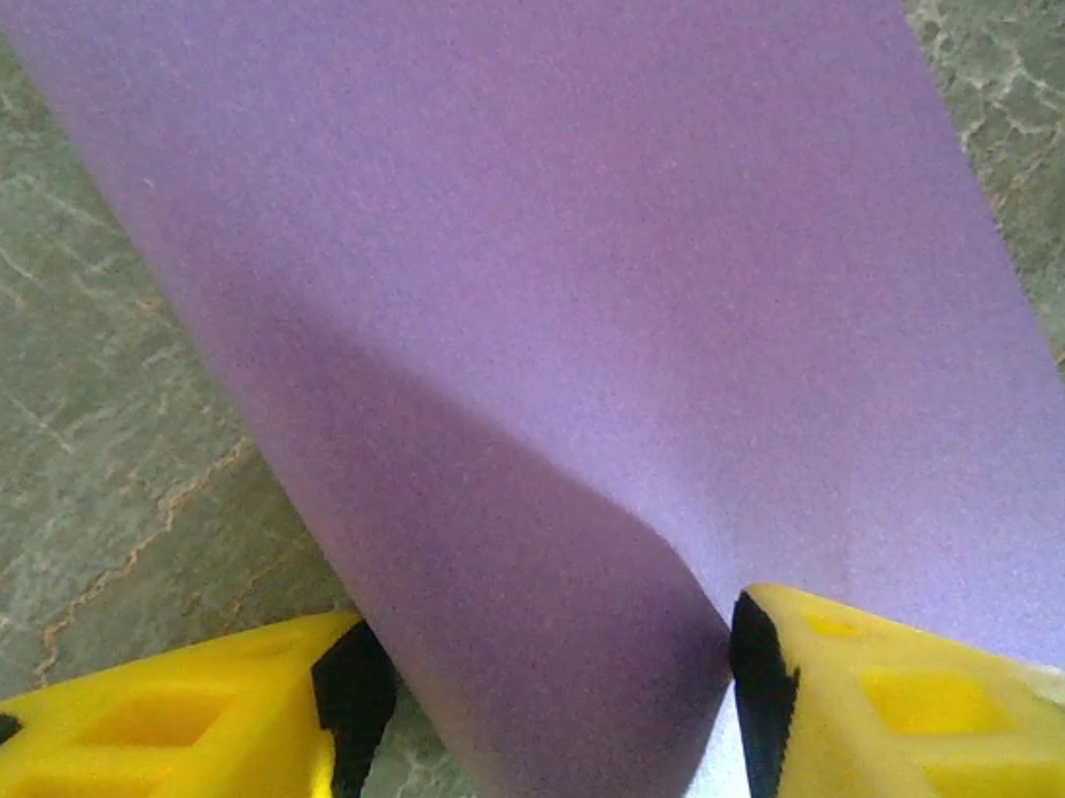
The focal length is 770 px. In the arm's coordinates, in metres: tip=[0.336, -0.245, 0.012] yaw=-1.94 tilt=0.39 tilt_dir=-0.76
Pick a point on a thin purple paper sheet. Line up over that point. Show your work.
Thin purple paper sheet: at (554, 205)
Going straight down, the gripper lands at: (548, 629)
Gap right in the picture ≈ 0.002 m
Gap up in the picture ≈ 0.051 m
Picture right, in the arm's axes = (cos(yaw), sin(yaw)) = (cos(-1.94), sin(-1.94)) = (-0.361, -0.933)
Picture up, in the arm's axes = (-sin(yaw), cos(yaw)) = (0.933, -0.361)
Move = gap right × picture right + gap up × picture up = 0.002 × (-0.361, -0.933) + 0.051 × (0.933, -0.361) = (0.047, -0.020) m
Goal = tip + move = (0.336, -0.245) + (0.047, -0.020) = (0.383, -0.265) m
Distance to move = √(0.047² + (-0.020)²) = 0.051 m
Lined up before the move (within 0.02 m)? 0.051 ≥ 0.02, so no
